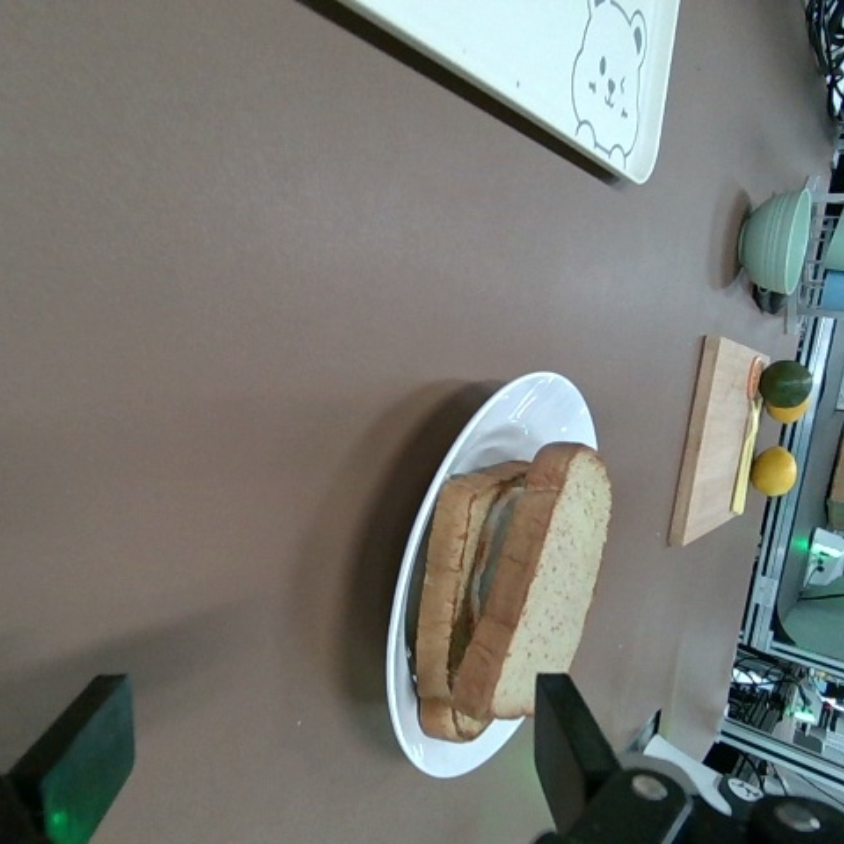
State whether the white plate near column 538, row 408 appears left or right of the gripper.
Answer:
That's right.
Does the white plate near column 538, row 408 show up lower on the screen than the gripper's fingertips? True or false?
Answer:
False.
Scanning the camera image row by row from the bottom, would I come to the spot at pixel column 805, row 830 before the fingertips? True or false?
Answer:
True.
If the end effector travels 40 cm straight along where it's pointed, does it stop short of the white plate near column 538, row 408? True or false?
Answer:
false
